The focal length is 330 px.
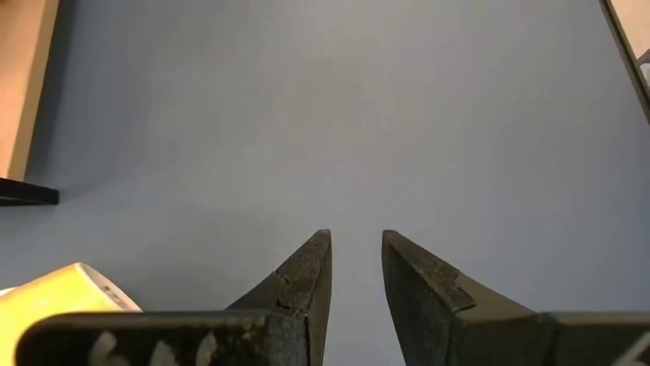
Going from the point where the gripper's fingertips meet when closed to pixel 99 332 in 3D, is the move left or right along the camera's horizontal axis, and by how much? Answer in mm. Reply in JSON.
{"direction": "left", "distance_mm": 35}

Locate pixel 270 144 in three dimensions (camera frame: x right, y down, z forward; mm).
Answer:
(-47, -34, 270)

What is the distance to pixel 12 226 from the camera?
226 millimetres

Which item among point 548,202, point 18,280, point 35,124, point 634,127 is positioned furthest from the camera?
point 634,127

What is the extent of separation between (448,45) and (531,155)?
0.438 ft

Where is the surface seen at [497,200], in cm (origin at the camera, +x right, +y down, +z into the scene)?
(14.5, 1.2, 28.1)

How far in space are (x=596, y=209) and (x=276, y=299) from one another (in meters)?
0.338

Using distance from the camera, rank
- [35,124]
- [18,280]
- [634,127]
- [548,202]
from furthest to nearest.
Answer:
[634,127]
[548,202]
[35,124]
[18,280]

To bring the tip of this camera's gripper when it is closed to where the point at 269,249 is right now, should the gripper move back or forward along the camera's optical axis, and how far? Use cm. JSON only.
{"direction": "forward", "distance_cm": 13.4}

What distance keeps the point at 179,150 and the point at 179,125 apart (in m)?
0.022

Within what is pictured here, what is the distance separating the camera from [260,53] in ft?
0.969

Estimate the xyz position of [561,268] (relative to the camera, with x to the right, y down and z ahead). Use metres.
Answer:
(0.193, 0.068, 0.269)

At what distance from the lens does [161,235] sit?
0.237 metres

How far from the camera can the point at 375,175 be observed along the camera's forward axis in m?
0.273

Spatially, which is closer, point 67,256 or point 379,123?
point 67,256

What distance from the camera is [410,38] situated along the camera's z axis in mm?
324

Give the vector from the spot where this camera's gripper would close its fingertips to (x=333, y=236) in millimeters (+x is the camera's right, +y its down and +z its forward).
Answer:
(-6, 19, 143)

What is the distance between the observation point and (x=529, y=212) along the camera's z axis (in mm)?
281

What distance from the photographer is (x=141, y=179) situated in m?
0.247

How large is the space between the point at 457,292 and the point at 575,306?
271 mm

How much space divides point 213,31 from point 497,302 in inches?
12.46

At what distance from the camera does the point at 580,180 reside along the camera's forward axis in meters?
0.298

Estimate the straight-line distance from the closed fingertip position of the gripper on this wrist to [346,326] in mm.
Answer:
148

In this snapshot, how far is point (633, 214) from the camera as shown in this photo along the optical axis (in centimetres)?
29.4

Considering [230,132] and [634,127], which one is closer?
[230,132]

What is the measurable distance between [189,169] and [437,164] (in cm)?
20.4
